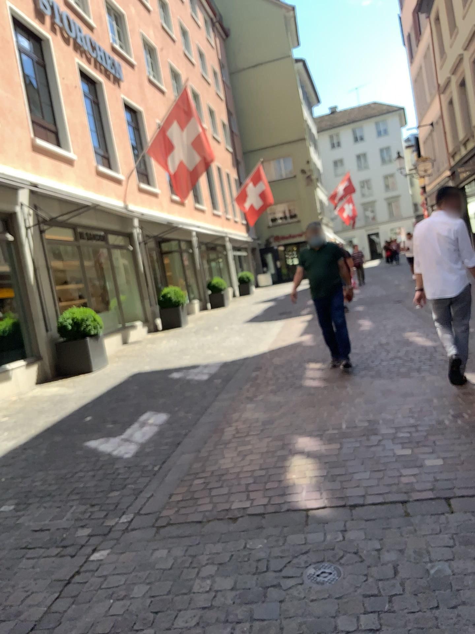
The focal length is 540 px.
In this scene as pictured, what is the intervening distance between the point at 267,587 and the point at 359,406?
95.3 inches

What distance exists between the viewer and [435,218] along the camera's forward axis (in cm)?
451

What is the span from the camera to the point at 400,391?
462 cm

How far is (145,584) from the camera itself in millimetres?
2385

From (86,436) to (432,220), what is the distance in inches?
143

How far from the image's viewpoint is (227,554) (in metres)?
2.50

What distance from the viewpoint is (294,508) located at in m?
2.87

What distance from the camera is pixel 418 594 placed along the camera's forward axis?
1986mm

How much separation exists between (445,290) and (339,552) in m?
2.77

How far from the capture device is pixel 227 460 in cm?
376

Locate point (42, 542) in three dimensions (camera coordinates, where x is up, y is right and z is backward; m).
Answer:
(-1.27, -1.10, -3.00)

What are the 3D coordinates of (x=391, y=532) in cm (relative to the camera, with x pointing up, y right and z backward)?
(-99, 69, -244)

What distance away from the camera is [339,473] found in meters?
3.19

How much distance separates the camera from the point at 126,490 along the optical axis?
11.6 ft

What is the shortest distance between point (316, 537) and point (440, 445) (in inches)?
48.5

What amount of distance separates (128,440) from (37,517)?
1.33m

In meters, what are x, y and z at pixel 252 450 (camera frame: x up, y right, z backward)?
(-0.98, 0.10, -3.87)
